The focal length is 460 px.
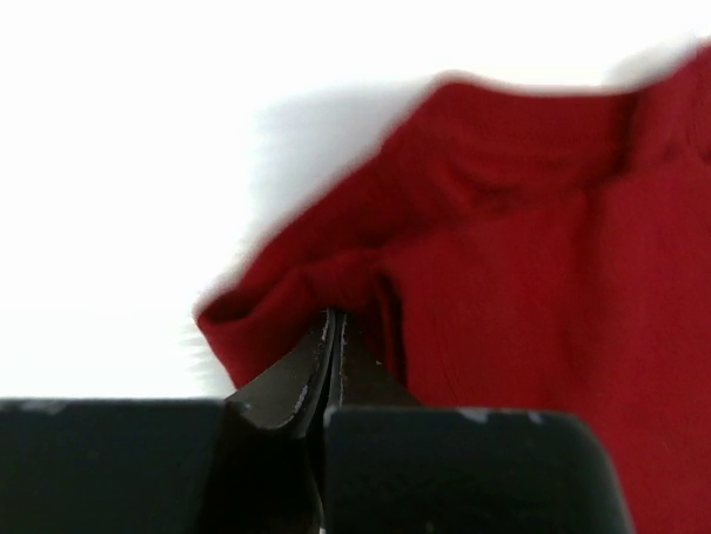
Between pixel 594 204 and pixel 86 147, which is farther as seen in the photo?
pixel 594 204

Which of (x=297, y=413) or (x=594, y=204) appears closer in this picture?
(x=297, y=413)

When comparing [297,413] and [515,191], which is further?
[515,191]

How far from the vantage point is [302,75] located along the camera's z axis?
140mm

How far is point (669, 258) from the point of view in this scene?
0.539ft

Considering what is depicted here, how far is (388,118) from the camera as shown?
146 mm

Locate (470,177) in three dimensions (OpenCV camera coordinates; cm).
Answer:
(3.7, -2.9, 14.6)

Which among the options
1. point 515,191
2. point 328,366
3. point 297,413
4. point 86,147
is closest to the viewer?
point 297,413

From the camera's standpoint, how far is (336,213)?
0.469 ft

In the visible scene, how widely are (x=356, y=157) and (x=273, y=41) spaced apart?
1.66 inches

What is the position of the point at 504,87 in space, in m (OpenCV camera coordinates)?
(0.049, -0.059, 0.151)

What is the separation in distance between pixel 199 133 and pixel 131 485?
0.125m

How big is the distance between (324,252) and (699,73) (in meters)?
0.145

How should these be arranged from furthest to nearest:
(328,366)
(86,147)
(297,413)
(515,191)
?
(515,191) → (86,147) → (328,366) → (297,413)

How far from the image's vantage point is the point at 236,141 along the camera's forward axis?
0.140 m

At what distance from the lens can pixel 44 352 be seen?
139mm

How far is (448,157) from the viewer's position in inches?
5.63

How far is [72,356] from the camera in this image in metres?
0.140

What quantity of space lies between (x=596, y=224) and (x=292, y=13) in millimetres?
120

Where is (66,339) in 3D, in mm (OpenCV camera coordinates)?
(-88, 22, 139)

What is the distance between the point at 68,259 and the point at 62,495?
0.417 ft

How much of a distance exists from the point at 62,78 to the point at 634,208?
0.185 metres

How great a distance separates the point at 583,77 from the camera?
0.156 m
